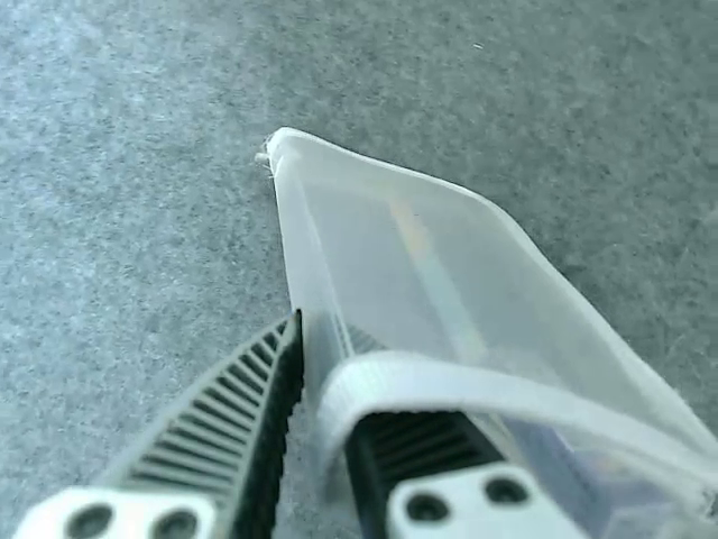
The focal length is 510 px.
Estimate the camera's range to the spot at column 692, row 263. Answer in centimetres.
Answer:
29.5 cm
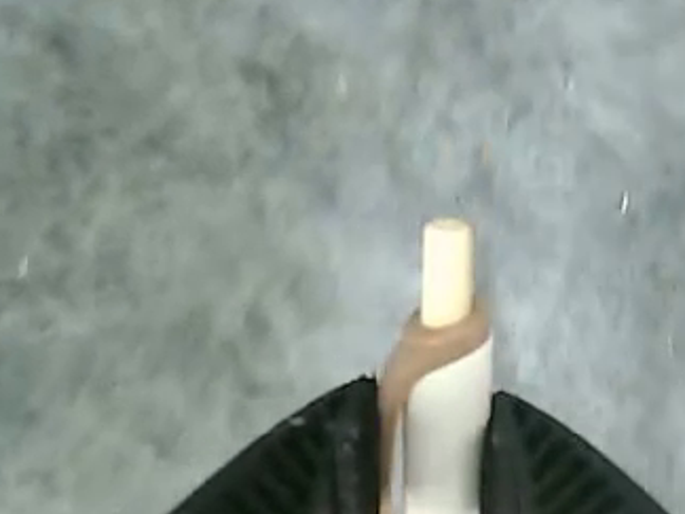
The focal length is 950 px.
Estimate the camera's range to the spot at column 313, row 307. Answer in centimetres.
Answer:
18.3 cm
